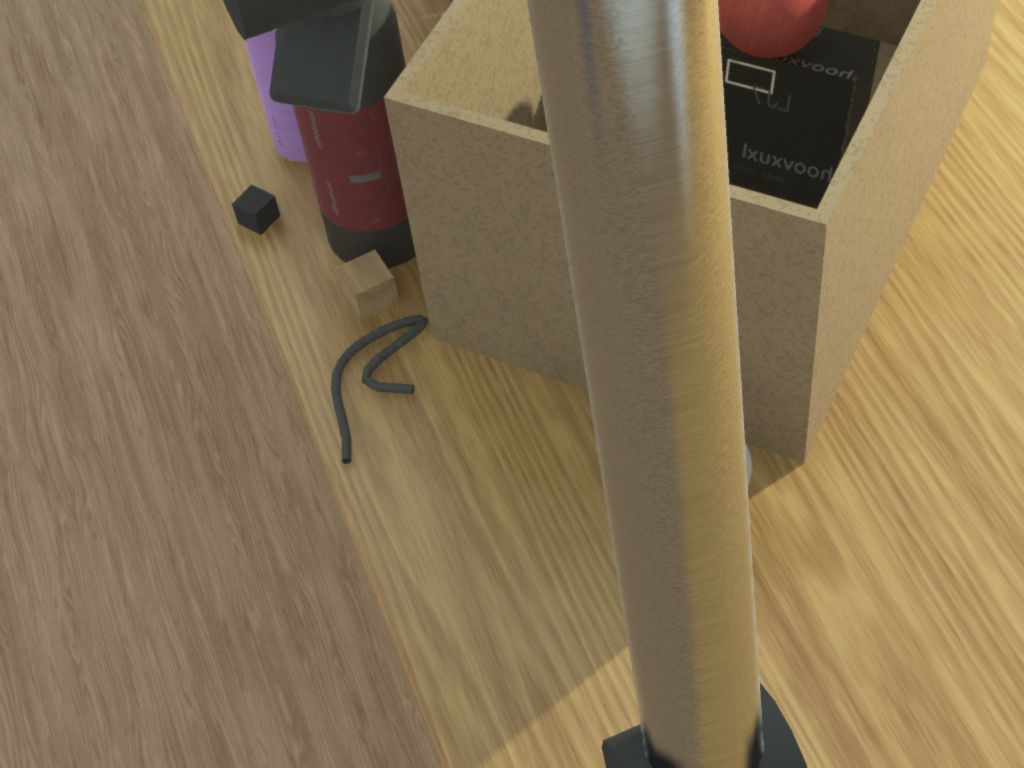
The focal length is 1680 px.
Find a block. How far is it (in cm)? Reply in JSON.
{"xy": [256, 209], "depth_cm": 117.5}
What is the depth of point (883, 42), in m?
1.246
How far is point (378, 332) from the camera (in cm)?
112.1
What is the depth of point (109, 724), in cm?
177.1
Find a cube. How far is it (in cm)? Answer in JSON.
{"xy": [368, 285], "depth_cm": 111.6}
